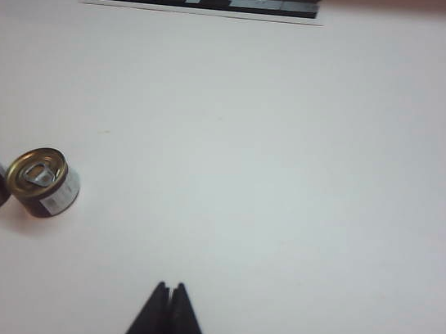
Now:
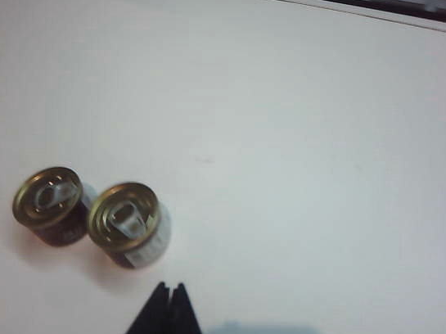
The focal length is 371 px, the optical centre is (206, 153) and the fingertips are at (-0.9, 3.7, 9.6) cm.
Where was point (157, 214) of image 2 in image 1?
[64, 167]
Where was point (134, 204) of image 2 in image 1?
[45, 164]
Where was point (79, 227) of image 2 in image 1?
out of view
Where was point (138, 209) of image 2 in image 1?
[48, 166]
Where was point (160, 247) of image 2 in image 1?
[71, 195]
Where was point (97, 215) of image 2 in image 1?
[13, 175]
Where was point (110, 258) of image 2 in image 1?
[30, 213]
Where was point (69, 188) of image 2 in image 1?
out of view
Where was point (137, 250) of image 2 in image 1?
[50, 196]
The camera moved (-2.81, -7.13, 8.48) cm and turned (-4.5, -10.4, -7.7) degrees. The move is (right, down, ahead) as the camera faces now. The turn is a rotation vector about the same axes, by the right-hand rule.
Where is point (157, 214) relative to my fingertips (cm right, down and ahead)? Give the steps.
In image 1: (64, 167)
Lens distortion: small
Without the rotation = (64, 167) rotated by (4.5, 10.4, 7.7) degrees = (138, 124)
Parallax in y = 124 - 214 = -90 px
Pixels from centre = 124 - 153 = -29 px
Depth = (focal length * move down - pixels from centre * move ahead) / parallax = (371 * (-7.13) - (-29) * 8.48) / (-90) = (-2645.23 - (-245.92)) / (-90) = -2399.31 / (-90) = 26.7 cm
Right of the camera = (x - centre x) * depth / focal length = (157 - 206) * 26.7 / 371 = -3.5 cm
Down from the camera = (y - centre y) * depth / focal length = (214 - 153) * 26.7 / 371 = 4.4 cm
Offset = (right, down, depth) - fingertips = (-3.5, 4.4, 26.7) - (-0.9, 3.7, 9.6) = (-2.6, 0.7, 17.1) cm
Would the fingertips close on that exact spot? no
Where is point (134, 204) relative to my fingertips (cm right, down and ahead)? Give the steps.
In image 1: (45, 164)
Lens distortion: small
Without the rotation = (45, 164) rotated by (4.5, 10.4, 7.7) degrees = (121, 119)
Parallax in y = 119 - 204 = -85 px
Pixels from centre = 119 - 153 = -34 px
Depth = (focal length * move down - pixels from centre * move ahead) / parallax = (371 * (-7.13) - (-34) * 8.48) / (-85) = (-2645.23 - (-288.32)) / (-85) = -2356.91 / (-85) = 27.7 cm
Right of the camera = (x - centre x) * depth / focal length = (134 - 206) * 27.7 / 371 = -5.4 cm
Down from the camera = (y - centre y) * depth / focal length = (204 - 153) * 27.7 / 371 = 3.8 cm
Offset = (right, down, depth) - fingertips = (-5.4, 3.8, 27.7) - (-0.9, 3.7, 9.6) = (-4.5, 0.1, 18.1) cm
Would the fingertips close on that exact spot? no
